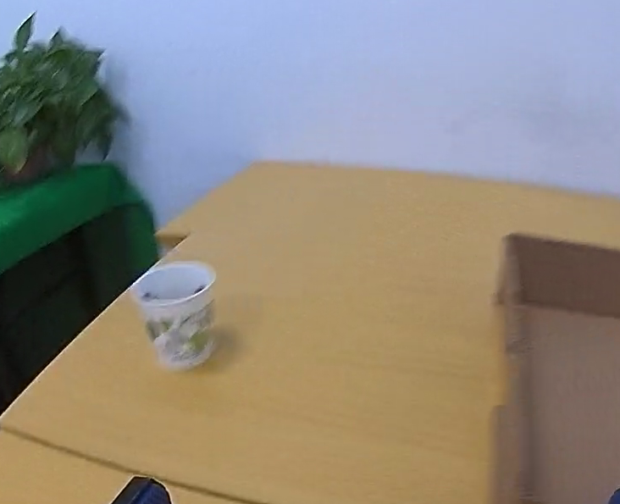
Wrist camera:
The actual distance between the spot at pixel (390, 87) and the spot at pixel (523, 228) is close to 0.384 m.
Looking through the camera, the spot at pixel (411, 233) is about 0.705 m away.
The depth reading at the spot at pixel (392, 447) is 0.350 m.
